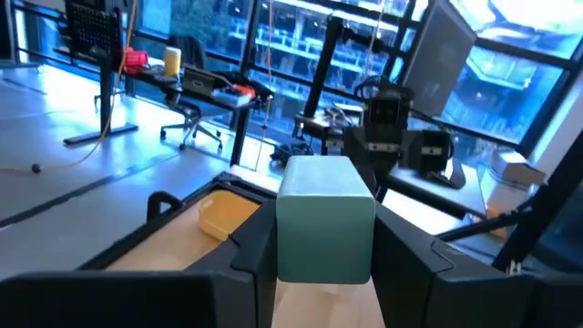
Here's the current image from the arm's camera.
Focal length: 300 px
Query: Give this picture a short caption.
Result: Robot gripper with a block in a sunlit lab
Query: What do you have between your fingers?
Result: A pale teal block
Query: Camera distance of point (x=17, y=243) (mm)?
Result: 1580 millimeters
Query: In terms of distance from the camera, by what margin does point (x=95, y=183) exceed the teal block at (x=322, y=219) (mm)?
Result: 2156 millimeters
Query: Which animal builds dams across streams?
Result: The beaver
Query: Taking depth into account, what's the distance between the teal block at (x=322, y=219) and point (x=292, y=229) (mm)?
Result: 10 millimeters
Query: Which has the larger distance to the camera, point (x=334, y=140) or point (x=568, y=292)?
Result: Point (x=334, y=140)
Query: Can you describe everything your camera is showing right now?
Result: I'm looking out over a bright office or lab with tall windows, and the view is tilted. My dark gripper fingers are in the foreground with a pale teal block between them, above a light surface with a dark rim and a yellow container. Further back there are desks, office chairs, a monitor, cables and some dark equipment on stands.
